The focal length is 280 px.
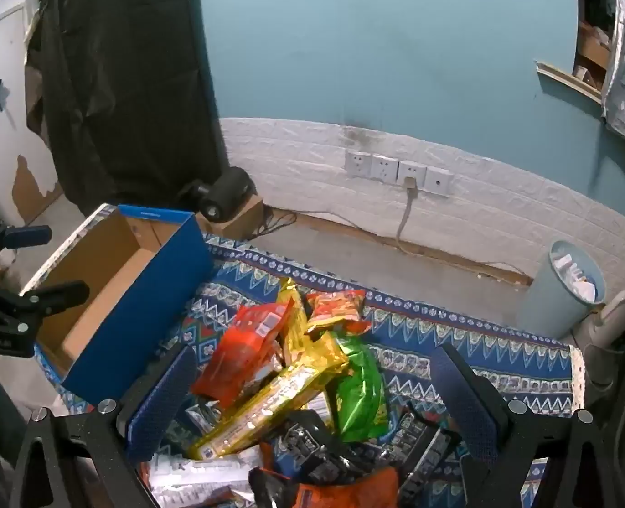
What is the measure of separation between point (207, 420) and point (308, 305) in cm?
20.6

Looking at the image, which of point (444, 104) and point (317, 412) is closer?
point (317, 412)

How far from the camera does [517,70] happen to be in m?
0.442

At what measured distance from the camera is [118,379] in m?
0.276

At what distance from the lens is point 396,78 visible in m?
0.623

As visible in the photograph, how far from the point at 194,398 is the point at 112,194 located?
70.1 cm

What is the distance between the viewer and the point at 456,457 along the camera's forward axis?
23.8 cm

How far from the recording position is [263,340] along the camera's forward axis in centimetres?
30.2

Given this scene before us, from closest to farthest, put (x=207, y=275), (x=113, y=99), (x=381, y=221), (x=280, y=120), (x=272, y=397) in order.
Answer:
(x=272, y=397) → (x=207, y=275) → (x=113, y=99) → (x=280, y=120) → (x=381, y=221)

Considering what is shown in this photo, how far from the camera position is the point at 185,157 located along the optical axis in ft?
2.896

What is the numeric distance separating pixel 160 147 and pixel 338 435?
90.6cm

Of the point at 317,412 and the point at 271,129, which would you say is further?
the point at 271,129

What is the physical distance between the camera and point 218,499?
197mm

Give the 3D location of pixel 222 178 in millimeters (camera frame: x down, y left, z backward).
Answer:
(-290, 341, -1011)

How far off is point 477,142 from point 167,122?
36.61 inches

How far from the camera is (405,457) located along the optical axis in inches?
8.99

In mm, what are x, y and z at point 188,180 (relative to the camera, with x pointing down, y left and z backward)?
(-272, 451, -940)

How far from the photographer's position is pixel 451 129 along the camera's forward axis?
0.649m

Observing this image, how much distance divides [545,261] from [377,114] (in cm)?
63.9

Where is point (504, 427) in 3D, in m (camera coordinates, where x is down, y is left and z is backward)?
(0.048, -0.054, -0.054)

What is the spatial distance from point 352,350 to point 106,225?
496mm

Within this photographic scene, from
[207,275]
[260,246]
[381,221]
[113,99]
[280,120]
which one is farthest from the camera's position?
[260,246]

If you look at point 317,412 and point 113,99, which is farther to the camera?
point 113,99
